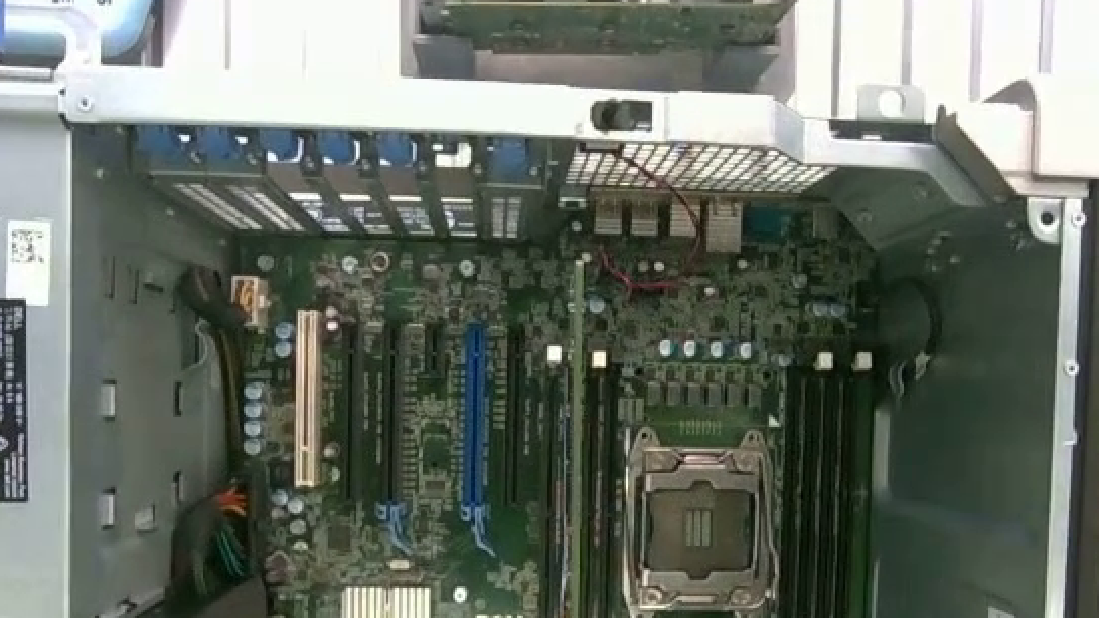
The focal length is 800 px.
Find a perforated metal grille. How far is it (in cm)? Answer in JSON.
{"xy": [717, 170], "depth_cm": 33.7}
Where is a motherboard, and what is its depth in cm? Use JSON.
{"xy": [578, 441], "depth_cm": 39.5}
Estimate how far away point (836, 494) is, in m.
0.412
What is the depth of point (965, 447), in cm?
33.2
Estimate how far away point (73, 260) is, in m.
0.251
